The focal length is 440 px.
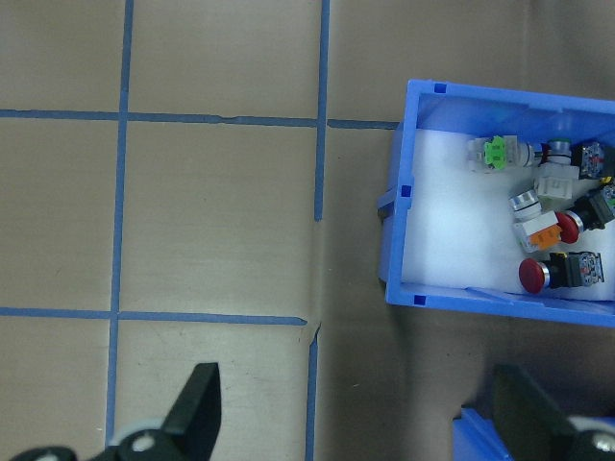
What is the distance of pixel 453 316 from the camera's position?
1.717 ft

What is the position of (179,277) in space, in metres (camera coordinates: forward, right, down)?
(0.527, -0.157, 0.055)

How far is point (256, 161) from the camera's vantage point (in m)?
0.53

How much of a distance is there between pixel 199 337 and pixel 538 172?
43.2cm

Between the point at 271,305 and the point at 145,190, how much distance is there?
0.666ft

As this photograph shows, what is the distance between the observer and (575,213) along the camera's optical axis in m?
0.48

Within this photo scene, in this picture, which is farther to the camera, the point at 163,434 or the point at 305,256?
the point at 305,256

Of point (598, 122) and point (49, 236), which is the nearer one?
point (598, 122)

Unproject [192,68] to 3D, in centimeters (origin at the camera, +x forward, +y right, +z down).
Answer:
(53.0, -14.2, -19.4)

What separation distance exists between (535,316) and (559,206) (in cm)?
18.0

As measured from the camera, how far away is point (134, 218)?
20.80 inches

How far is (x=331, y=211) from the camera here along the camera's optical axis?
526mm

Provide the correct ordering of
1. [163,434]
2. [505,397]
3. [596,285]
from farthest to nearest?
1. [596,285]
2. [505,397]
3. [163,434]

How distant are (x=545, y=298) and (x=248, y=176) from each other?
36.1 centimetres

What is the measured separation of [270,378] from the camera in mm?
524

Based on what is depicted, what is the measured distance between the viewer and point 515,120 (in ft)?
1.46

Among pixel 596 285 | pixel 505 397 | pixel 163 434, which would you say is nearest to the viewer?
pixel 163 434

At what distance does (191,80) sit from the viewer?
0.53 metres

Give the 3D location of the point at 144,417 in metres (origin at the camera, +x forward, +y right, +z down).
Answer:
(0.525, -0.197, 0.221)

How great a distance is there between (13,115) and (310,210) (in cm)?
37.5

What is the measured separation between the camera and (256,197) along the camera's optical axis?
527 mm

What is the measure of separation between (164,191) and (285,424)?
31.1cm

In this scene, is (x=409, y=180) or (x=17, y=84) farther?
(x=17, y=84)
